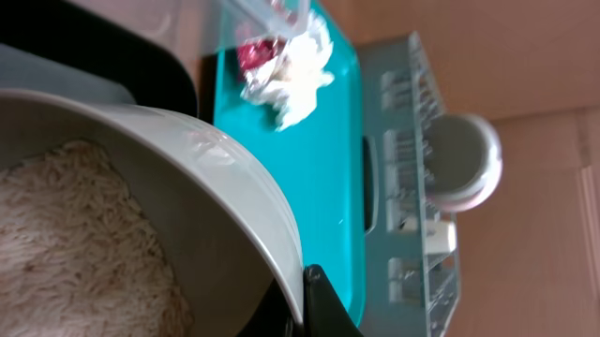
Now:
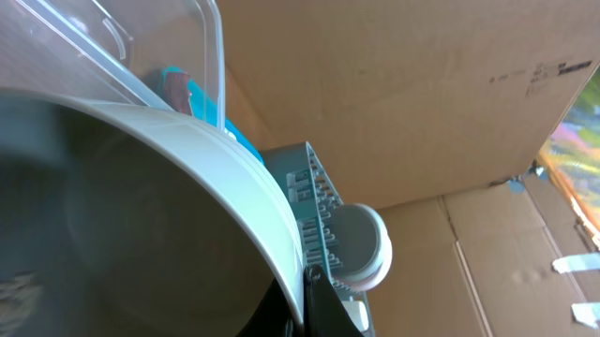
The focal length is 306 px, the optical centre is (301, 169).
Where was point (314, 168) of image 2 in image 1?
[417, 68]
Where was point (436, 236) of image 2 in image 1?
[557, 159]
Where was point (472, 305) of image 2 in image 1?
[586, 242]
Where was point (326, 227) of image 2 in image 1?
[425, 138]
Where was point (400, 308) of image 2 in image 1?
[491, 230]
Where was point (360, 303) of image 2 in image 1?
[450, 224]
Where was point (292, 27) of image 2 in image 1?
out of view
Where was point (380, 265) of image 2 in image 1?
[481, 187]
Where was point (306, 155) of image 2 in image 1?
[407, 53]
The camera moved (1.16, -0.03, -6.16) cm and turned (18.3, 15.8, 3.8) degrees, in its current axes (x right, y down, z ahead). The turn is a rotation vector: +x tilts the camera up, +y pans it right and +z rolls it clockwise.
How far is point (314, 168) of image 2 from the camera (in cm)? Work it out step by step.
Same point in image 1: (417, 68)
Lens distortion: small
With the camera's turn undone = (417, 68) rotated by (-18.3, -15.8, -3.8) degrees = (321, 168)
Parallax in x = 321 - 314 = 7 px, too small to triangulate
Estimated depth ≈ 72.0 cm
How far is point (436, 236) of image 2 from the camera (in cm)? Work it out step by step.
Same point in image 1: (557, 159)
Lens distortion: small
With the camera's turn undone = (557, 159) rotated by (-18.3, -15.8, -3.8) degrees = (445, 241)
Parallax in x = 445 - 436 = 9 px, too small to triangulate
Estimated depth ≈ 118.8 cm
